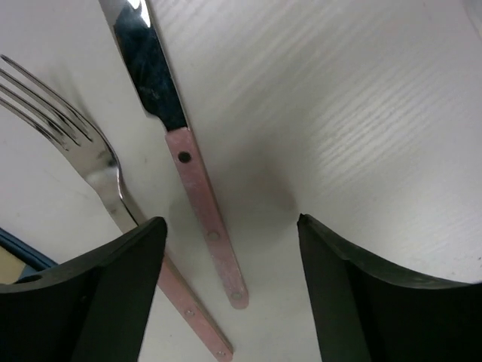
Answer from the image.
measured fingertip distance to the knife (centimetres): 9.8
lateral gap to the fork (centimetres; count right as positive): -7.4
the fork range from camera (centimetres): 13.9
